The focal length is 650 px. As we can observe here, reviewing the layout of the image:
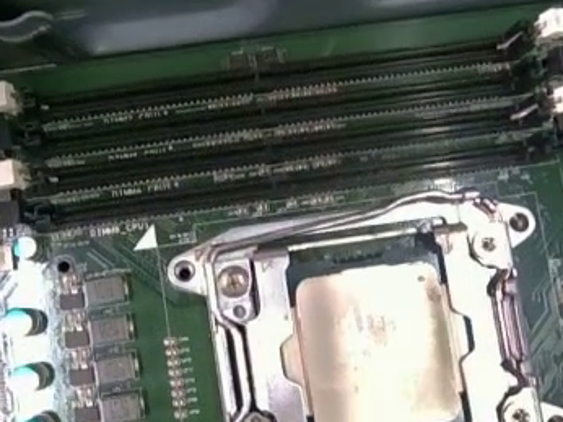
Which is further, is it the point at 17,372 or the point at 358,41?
the point at 358,41

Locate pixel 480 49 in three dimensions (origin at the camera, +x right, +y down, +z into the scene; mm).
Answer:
(56, -46, 193)

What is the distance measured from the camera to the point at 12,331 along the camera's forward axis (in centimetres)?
16.0

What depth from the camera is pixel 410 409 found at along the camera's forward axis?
0.170 m

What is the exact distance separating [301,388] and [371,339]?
0.074 ft

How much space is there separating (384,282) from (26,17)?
0.373 ft

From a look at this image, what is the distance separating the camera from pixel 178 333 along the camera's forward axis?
0.568 ft

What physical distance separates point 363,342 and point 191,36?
0.098 m

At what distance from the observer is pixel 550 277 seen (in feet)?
0.621

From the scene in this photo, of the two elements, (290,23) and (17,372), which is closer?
(17,372)

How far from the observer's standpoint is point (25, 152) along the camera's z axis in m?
0.165

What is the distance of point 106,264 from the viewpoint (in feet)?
0.568

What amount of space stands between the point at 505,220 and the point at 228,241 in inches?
3.07

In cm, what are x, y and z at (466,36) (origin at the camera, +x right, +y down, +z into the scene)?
(5.3, -5.0, 19.5)

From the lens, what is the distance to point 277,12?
18.1 cm

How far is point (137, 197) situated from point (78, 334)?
41mm

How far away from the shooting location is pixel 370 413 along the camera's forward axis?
16.9 cm

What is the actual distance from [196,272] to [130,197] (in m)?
0.027

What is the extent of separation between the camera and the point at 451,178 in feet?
0.618

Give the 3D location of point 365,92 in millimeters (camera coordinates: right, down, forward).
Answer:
(23, -33, 188)

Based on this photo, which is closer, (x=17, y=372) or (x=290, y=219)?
(x=17, y=372)
